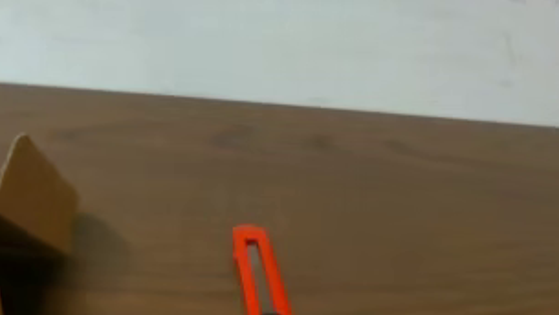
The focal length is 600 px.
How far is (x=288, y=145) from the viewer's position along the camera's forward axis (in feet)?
1.79

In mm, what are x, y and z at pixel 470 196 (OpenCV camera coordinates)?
(159, 33, 502)

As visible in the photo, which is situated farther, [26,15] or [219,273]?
[26,15]

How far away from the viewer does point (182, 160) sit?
500mm

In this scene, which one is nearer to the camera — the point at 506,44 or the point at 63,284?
the point at 63,284

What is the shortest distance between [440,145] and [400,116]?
0.223 ft

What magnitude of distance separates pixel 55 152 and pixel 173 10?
18.0cm

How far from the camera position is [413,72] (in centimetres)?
62.1

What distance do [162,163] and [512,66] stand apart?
1.227 ft

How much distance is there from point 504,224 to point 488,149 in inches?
5.46

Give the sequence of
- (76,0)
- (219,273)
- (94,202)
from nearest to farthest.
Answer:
(219,273) → (94,202) → (76,0)

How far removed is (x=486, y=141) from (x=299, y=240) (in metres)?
0.28

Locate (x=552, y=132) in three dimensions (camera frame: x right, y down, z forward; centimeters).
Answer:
(29.1, -2.6, 64.7)

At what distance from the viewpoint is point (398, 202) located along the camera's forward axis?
48.2cm

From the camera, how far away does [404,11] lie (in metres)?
0.59

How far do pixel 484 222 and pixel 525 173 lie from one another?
115 millimetres

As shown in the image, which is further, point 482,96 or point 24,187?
point 482,96

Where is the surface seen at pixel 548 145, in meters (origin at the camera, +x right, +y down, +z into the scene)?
(0.272, -0.011, 0.612)

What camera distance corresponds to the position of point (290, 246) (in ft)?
1.35

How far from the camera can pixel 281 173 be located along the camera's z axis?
1.640 feet

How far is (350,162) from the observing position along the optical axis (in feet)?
1.75

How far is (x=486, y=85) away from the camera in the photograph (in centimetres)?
63.2

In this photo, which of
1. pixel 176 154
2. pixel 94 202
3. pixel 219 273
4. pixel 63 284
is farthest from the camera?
pixel 176 154
